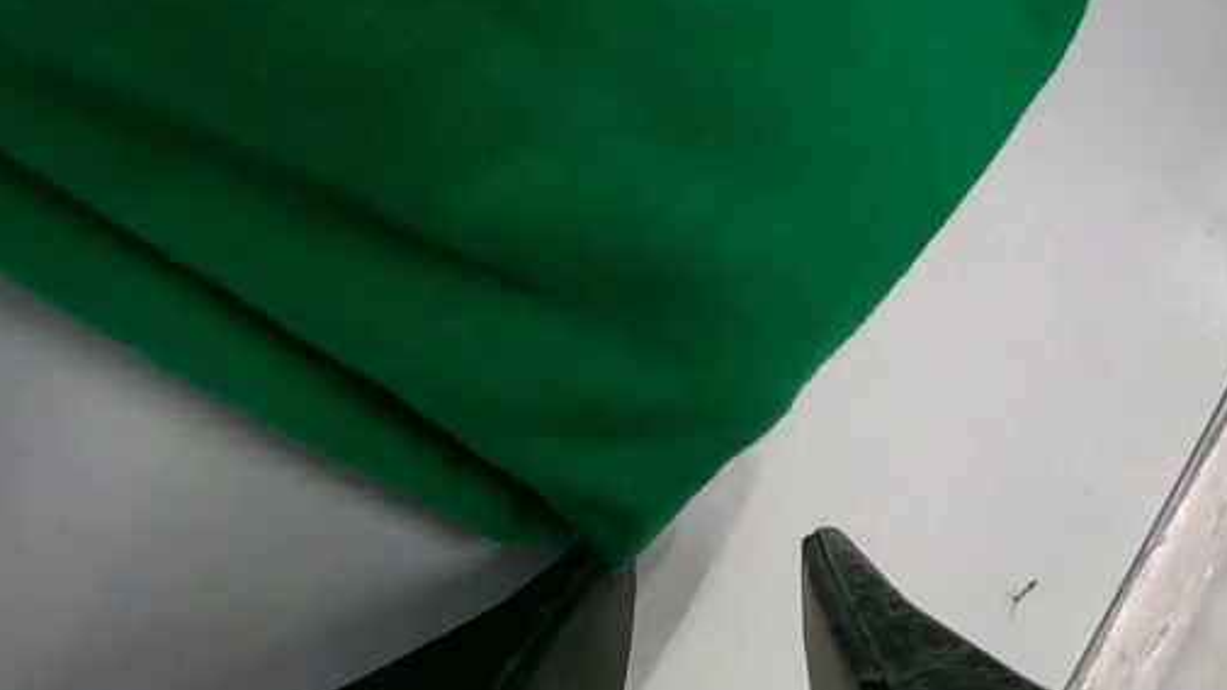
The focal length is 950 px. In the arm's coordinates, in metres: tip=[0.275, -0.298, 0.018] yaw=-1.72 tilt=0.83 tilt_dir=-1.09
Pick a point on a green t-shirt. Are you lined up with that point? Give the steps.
Green t-shirt: at (499, 156)
Going straight down, the gripper lands at: (703, 535)
Error right in the picture ≈ -0.041 m
Error up in the picture ≈ 0.065 m
Picture right, in the arm's axes = (cos(yaw), sin(yaw)) = (cos(-1.72), sin(-1.72)) = (-0.149, -0.989)
Picture up, in the arm's axes = (-sin(yaw), cos(yaw)) = (0.989, -0.149)
Move = error right · picture right + error up · picture up = -0.041 · (-0.149, -0.989) + 0.065 · (0.989, -0.149) = (0.070, 0.031) m
Goal = tip + move = (0.275, -0.298) + (0.070, 0.031) = (0.345, -0.267) m
Distance to move = √(0.070² + 0.031²) = 0.077 m
Lined up (within 0.02 m)? 0.077 ≥ 0.02, so no
